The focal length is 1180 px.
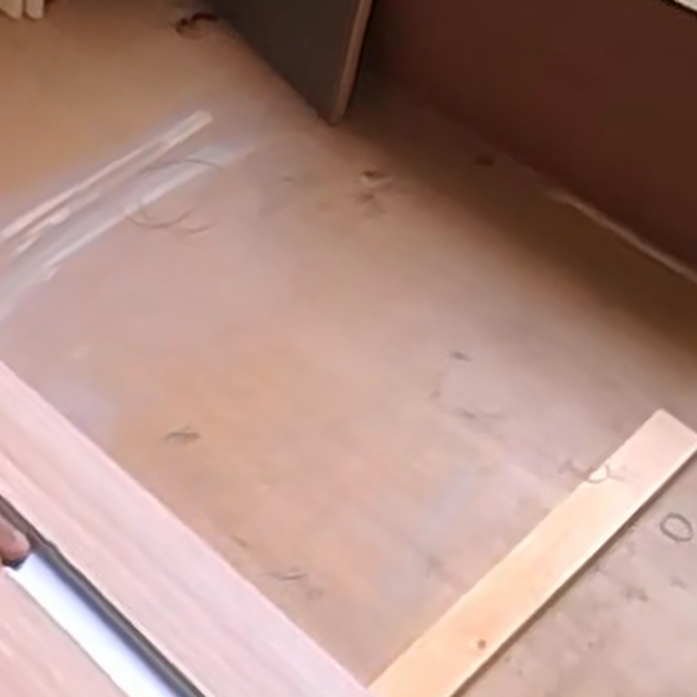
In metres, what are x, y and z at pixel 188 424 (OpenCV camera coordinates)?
(-0.172, 0.082, 1.284)

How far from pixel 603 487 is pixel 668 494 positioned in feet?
0.22

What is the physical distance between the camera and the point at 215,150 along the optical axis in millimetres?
1525

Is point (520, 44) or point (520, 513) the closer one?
point (520, 513)

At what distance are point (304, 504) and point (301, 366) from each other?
0.17 m

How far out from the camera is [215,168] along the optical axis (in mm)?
1506

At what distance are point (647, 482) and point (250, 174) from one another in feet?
2.08

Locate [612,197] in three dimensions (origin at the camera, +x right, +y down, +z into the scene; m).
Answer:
(0.312, -0.178, 1.383)

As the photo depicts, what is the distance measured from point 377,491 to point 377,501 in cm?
1.1

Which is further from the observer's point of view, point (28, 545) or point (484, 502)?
point (484, 502)

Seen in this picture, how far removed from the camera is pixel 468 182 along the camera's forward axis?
145.6 centimetres

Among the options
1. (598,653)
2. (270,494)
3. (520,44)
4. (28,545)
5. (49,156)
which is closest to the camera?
(28,545)

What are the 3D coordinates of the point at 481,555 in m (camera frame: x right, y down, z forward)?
(0.131, 0.205, 1.173)

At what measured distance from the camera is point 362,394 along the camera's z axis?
51.06 inches

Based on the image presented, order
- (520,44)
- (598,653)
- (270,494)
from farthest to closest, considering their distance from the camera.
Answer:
(520,44), (270,494), (598,653)

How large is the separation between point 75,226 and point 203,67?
309mm

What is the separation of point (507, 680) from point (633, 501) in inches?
8.91

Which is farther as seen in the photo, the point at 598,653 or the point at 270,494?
the point at 270,494

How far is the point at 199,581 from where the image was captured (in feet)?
1.49

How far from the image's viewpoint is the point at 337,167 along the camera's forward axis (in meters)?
1.49

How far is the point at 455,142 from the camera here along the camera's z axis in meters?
1.48

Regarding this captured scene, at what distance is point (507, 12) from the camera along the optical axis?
1343 mm

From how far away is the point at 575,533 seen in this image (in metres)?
1.18
